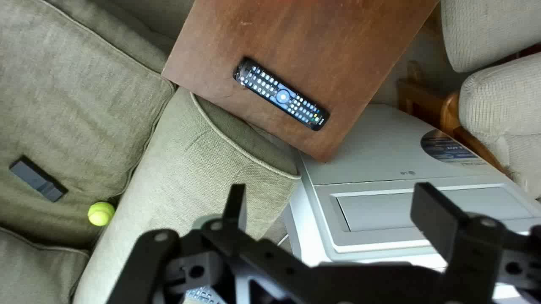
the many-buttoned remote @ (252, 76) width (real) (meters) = 0.05
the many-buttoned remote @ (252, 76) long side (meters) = 0.21
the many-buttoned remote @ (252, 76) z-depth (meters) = 0.60
